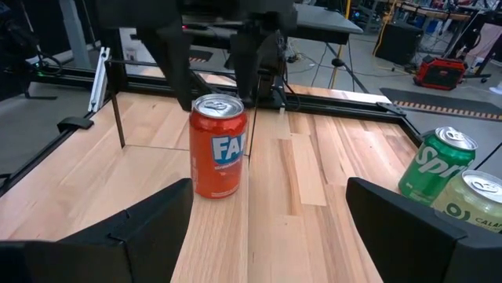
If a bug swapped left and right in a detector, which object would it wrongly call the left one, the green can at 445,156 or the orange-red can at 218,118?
the green can

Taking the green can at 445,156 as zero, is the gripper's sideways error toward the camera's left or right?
left

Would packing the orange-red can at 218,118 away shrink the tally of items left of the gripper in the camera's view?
yes

